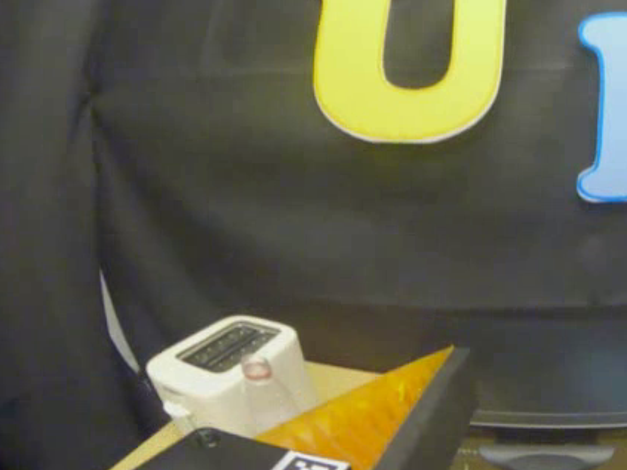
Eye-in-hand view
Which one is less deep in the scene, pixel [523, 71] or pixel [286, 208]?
pixel [523, 71]
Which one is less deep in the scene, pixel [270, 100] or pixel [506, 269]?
pixel [506, 269]
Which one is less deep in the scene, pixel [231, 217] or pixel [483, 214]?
pixel [483, 214]
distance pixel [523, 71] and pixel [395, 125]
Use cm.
about 21.4cm
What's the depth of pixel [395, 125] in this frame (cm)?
about 68.9cm
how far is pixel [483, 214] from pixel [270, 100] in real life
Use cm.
about 41.0cm
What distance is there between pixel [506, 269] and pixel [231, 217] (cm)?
about 48.7cm
